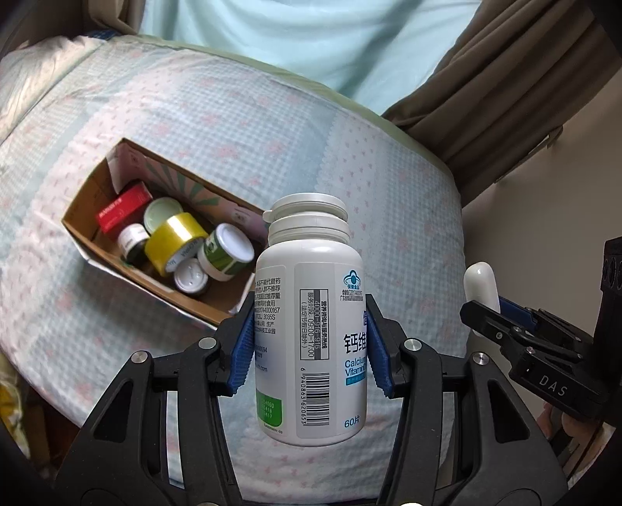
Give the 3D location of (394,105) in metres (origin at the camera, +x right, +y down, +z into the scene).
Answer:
(0.302, -0.480, 0.733)

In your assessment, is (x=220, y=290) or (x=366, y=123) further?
(x=366, y=123)

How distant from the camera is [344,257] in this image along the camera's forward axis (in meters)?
0.092

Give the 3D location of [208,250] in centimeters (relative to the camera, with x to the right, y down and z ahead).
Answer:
(-14.3, 1.7, 31.2)

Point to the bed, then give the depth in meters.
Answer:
(408, 217), 0.571 meters

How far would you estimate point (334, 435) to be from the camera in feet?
0.229

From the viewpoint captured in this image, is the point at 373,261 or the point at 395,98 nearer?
the point at 373,261

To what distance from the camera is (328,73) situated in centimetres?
80.3

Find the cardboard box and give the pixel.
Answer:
(109, 249)

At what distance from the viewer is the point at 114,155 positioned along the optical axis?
270 mm

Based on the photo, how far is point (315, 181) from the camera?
503mm

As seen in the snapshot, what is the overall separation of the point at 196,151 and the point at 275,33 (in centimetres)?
67.5

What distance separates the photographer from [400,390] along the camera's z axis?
63 mm

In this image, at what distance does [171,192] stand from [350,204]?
14.23 inches

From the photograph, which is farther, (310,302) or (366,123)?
(366,123)

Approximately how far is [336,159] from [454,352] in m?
0.567

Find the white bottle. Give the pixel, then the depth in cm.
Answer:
[311,331], 8.1 cm

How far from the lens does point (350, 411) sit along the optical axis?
76 millimetres

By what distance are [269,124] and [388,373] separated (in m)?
0.562

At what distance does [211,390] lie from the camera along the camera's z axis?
62 mm
